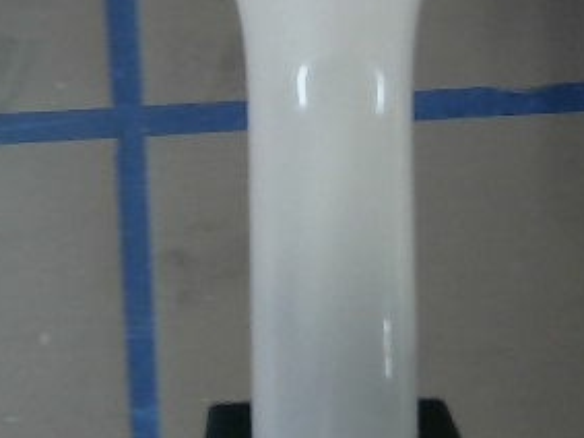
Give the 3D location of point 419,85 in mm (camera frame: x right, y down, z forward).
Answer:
(40, -42, 301)

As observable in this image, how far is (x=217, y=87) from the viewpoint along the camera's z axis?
295 mm

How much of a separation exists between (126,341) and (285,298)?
19.6 centimetres

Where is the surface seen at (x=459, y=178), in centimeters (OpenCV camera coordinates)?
(5.4, -1.3, 31.5)

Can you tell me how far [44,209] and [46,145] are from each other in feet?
0.070

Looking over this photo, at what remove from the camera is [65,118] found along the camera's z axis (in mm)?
294

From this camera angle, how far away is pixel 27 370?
1.065 ft

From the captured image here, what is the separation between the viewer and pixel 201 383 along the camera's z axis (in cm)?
33.3

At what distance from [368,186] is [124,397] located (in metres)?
0.217

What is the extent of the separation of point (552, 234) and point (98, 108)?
0.155 meters

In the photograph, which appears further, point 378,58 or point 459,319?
point 459,319

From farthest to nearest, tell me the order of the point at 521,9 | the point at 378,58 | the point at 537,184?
the point at 537,184 > the point at 521,9 > the point at 378,58

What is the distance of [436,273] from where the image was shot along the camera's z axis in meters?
0.327

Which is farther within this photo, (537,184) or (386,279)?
(537,184)

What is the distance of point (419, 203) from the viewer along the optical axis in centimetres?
31.7

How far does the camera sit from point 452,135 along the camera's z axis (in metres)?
0.309

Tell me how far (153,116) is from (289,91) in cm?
16.8

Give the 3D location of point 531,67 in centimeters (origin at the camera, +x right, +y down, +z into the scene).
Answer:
(7.6, -4.8, 30.3)

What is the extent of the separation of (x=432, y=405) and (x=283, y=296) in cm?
3.8

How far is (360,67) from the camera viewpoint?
134 millimetres

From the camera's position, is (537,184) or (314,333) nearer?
(314,333)

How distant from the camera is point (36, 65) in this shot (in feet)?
0.939

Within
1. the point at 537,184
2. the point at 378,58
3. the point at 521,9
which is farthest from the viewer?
the point at 537,184
